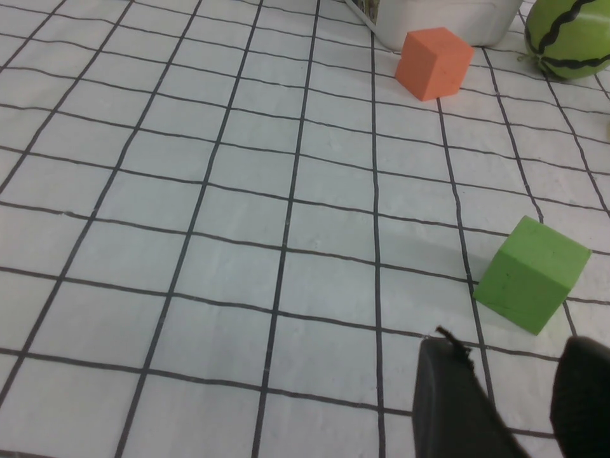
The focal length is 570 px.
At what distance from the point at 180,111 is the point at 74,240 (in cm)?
13.0

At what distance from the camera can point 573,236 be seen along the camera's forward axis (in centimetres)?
34.5

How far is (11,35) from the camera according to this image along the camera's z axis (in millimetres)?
406

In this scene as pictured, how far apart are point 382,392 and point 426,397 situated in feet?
0.511

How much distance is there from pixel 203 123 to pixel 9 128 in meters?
0.113

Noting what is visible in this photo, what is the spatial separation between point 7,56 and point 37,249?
189mm

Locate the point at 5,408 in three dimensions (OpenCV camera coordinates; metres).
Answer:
(-0.111, 0.067, 0.210)

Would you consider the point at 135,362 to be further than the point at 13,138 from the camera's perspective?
No

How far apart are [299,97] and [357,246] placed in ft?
0.491

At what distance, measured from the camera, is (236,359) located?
24.3 cm

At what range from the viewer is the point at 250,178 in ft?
1.097

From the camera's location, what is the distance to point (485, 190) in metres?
0.366

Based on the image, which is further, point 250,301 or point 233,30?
point 233,30

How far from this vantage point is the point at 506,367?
26.5 cm

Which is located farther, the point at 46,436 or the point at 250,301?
the point at 250,301

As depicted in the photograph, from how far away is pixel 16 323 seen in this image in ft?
0.778

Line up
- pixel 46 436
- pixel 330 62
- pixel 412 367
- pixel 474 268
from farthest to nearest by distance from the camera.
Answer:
pixel 330 62 → pixel 474 268 → pixel 412 367 → pixel 46 436

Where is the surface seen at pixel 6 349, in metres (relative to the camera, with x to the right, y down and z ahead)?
(-0.120, 0.048, 0.227)

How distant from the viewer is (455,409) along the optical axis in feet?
0.277

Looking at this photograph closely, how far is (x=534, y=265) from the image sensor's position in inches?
10.48

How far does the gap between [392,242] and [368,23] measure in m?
0.259

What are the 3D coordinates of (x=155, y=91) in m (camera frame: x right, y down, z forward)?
(-0.100, -0.092, 0.384)

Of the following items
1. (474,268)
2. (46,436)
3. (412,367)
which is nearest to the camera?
(46,436)
